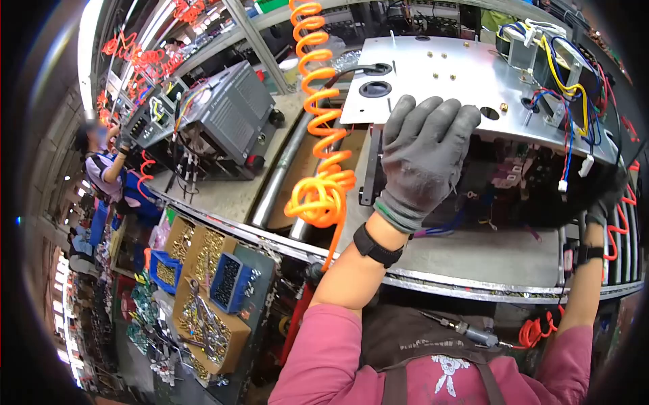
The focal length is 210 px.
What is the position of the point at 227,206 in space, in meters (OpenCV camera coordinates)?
(-0.367, 0.014, 0.637)

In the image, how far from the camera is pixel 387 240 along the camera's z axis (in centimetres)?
24.2

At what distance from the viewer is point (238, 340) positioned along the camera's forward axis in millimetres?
358

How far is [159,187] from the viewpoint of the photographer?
94.4 centimetres

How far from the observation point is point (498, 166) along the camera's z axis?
261 mm

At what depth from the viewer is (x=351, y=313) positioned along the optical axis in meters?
0.26

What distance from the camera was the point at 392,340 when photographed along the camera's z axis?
1.275 ft

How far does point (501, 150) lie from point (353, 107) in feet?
0.78

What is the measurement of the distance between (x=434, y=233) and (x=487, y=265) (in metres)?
0.15

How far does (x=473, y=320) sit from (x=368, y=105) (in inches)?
22.07

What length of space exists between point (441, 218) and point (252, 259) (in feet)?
1.53

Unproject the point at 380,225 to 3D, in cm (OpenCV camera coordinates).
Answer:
(5.4, 2.9, 24.8)

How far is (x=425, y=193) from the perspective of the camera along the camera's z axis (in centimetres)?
19.1

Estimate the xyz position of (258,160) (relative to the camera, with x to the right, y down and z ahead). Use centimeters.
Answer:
(-24.2, -12.8, 60.4)

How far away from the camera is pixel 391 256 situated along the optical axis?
25.5cm

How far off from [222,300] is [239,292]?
2.58 inches

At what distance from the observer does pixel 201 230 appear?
21.55 inches

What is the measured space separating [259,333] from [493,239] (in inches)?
23.37
